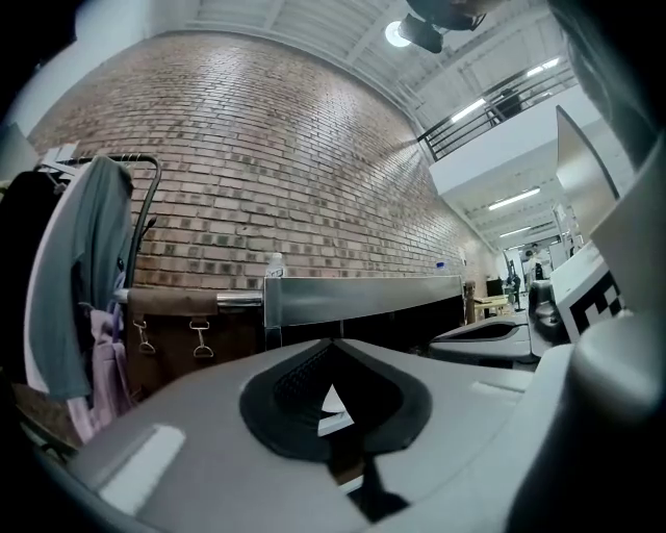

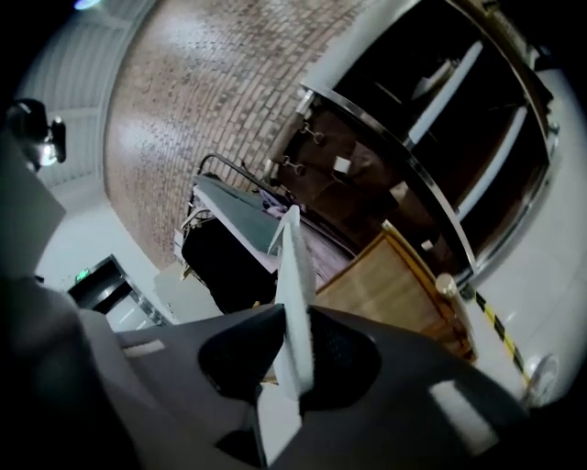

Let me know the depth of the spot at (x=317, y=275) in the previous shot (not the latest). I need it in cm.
80.1 cm
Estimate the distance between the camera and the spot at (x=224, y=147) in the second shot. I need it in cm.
80.3 cm
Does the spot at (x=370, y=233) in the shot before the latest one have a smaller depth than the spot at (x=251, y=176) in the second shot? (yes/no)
no
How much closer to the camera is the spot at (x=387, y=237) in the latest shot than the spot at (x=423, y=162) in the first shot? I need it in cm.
195.2 cm
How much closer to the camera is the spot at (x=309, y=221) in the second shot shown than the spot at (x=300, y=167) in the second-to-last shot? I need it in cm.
29.5 cm
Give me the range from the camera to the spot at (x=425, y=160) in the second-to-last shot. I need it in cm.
241.4 cm
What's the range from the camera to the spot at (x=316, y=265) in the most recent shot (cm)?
59.6 cm
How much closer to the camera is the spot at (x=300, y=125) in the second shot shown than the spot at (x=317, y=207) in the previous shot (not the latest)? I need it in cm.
58.2 cm
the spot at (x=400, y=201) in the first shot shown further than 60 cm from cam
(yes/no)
yes
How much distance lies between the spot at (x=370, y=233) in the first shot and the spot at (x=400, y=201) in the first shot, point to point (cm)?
66.5 cm
